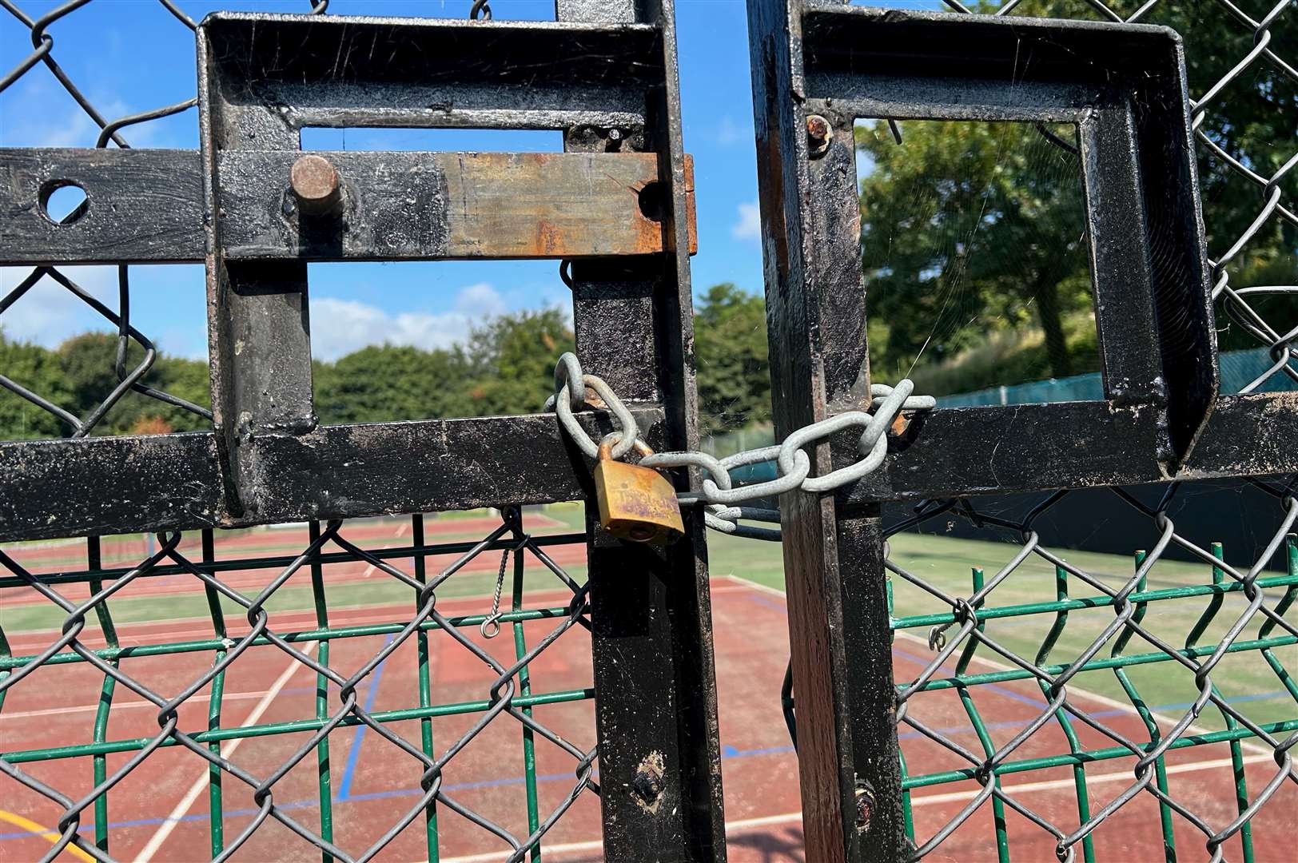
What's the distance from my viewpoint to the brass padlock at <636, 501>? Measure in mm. 548 mm
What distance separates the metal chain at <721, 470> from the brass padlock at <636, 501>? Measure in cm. 5.0 cm
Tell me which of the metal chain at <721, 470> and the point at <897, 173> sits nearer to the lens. The metal chain at <721, 470>
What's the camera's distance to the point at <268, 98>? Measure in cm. 60.8 cm
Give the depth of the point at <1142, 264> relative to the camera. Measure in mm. 688 mm
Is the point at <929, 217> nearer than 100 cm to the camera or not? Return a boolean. True
